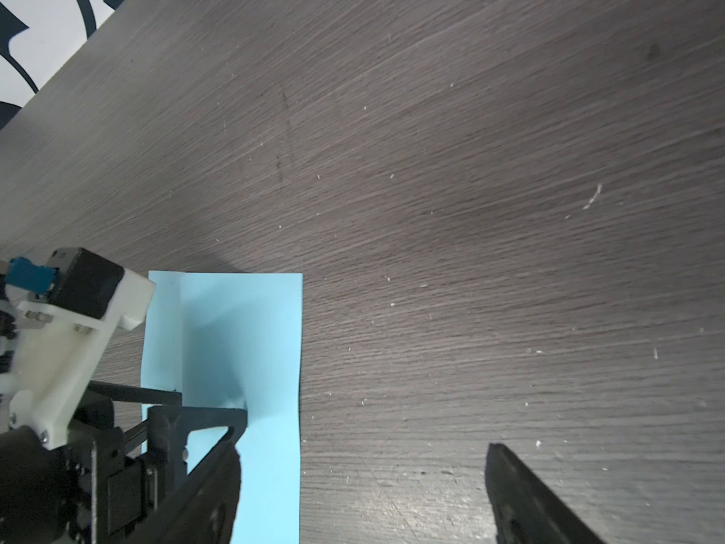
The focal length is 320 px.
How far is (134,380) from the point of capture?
1.006 ft

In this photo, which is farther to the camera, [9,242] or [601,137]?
[9,242]

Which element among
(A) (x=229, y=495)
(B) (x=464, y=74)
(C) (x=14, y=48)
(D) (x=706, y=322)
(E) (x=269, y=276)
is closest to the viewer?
(A) (x=229, y=495)

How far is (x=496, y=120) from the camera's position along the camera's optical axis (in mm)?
165

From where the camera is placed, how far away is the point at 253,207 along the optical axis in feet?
0.79

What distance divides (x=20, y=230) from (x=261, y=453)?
19.01 inches

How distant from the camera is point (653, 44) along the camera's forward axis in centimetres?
13.6

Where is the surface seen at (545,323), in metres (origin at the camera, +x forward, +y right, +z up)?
(0.151, 0.087, -0.023)

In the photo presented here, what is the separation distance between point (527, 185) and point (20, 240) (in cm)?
61.8

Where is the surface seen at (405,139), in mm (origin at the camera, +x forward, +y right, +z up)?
(188, 25, 72)

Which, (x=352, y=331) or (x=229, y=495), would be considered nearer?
(x=229, y=495)

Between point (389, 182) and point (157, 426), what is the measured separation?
7.14 inches

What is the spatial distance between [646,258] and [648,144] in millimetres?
45

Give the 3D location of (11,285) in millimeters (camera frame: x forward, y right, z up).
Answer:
(157, -171, -6)

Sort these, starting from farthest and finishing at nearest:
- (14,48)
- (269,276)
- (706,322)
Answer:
(14,48), (269,276), (706,322)

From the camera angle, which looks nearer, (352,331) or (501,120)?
(501,120)

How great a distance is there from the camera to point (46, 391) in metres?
0.16

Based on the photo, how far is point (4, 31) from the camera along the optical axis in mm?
390

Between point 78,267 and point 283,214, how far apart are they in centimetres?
11.5

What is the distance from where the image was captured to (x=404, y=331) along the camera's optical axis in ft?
0.60

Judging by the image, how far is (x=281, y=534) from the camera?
0.22 metres

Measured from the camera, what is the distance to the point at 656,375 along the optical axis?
5.20 inches

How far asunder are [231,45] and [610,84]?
26.3cm
